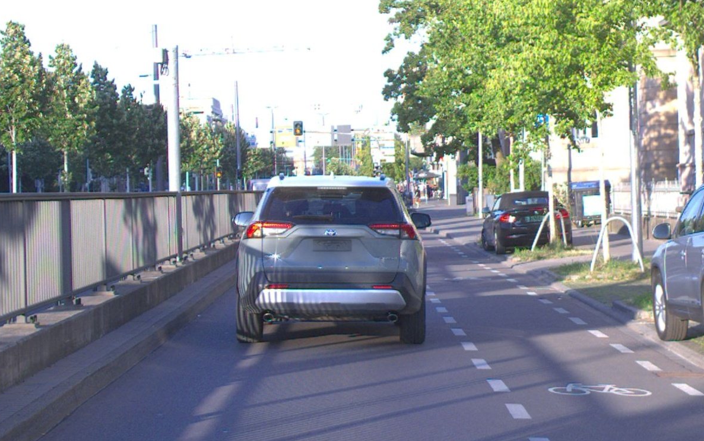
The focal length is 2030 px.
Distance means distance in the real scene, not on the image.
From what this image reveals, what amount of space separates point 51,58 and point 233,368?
42364 millimetres

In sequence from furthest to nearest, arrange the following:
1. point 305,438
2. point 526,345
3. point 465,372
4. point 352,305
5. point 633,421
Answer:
point 526,345
point 352,305
point 465,372
point 633,421
point 305,438

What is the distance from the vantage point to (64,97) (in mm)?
59262

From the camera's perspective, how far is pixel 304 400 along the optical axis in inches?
579

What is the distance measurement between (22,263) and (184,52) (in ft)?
47.0

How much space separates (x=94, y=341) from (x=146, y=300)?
376 cm

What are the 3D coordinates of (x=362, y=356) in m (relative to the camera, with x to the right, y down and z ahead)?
(0.10, 1.24, 18.78)

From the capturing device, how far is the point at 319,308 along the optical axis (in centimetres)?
1867

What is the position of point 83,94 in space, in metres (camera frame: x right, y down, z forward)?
(-9.02, -4.22, 68.48)

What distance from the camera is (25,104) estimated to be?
5914 centimetres

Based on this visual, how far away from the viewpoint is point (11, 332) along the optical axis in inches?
590

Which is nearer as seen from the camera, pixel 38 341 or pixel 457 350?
pixel 38 341

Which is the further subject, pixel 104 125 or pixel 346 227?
pixel 104 125

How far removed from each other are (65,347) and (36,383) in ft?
4.42

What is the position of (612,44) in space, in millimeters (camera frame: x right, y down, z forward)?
(4237, -2834, 33017)

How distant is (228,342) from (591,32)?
1575 centimetres

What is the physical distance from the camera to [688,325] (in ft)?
66.3

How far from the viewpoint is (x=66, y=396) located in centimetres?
1339

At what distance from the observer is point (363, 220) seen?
1877cm

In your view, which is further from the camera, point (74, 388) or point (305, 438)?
point (74, 388)

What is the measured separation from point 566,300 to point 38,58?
33.3 metres

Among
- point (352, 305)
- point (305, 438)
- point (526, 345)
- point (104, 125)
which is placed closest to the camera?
point (305, 438)

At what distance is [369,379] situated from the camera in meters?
16.4
